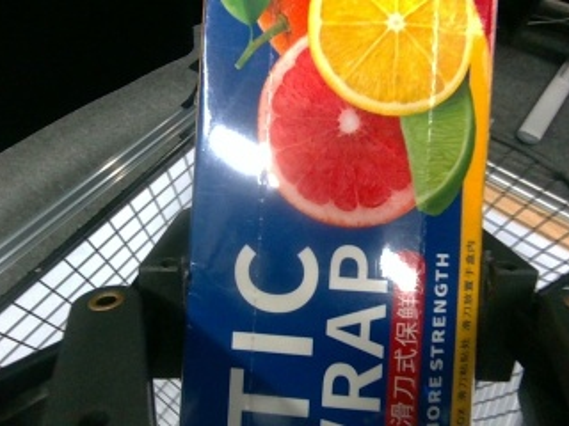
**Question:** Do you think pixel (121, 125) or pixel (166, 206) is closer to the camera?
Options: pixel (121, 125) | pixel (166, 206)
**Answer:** pixel (166, 206)

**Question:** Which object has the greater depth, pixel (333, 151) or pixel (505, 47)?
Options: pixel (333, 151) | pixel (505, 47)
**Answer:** pixel (505, 47)

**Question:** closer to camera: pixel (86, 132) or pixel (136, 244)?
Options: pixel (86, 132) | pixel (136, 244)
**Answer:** pixel (136, 244)

